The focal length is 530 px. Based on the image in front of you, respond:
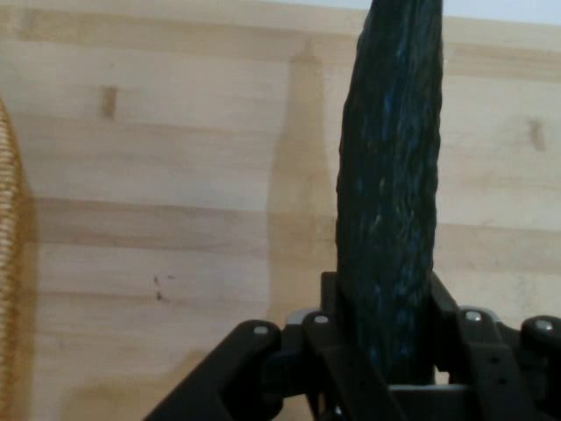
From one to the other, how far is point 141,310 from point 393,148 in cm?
16.8

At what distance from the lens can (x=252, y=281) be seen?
10.91 inches

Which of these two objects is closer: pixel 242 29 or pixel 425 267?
pixel 425 267

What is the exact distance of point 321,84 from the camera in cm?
32.6

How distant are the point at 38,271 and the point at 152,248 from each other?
5.6 cm

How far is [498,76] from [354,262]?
241mm

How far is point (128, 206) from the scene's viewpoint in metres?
0.287

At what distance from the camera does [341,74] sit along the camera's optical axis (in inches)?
12.91

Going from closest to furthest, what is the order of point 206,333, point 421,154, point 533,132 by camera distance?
point 421,154, point 206,333, point 533,132

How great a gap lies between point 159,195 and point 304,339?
17.7cm

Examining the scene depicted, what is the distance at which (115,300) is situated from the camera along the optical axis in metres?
0.266

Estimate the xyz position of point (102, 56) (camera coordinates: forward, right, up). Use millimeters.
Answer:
(321, -107, 93)

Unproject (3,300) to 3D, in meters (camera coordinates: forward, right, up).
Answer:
(0.211, -0.109, -0.035)

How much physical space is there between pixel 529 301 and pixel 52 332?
0.245m

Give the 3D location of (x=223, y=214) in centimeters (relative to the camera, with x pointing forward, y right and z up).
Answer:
(29.0, -3.2, -0.2)

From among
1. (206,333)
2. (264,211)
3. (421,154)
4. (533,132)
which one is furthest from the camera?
(533,132)

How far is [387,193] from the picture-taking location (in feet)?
0.494

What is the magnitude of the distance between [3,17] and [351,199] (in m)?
0.274

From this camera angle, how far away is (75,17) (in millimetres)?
328

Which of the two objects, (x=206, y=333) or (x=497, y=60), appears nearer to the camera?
(x=206, y=333)

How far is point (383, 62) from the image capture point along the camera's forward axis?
0.149 metres

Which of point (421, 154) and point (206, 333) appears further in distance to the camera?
point (206, 333)

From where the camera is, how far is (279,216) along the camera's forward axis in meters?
0.290
